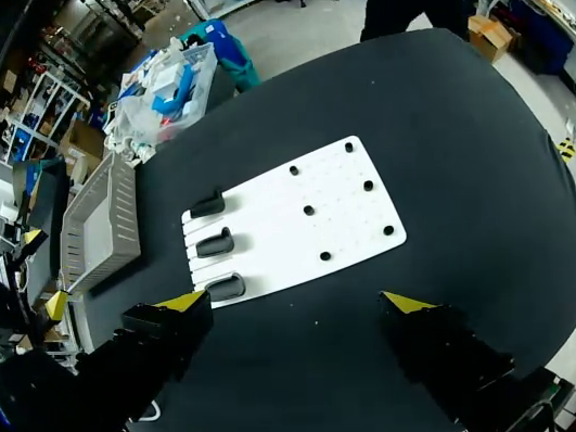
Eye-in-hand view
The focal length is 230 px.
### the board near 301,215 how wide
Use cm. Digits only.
15.8

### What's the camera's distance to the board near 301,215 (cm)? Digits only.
29.3

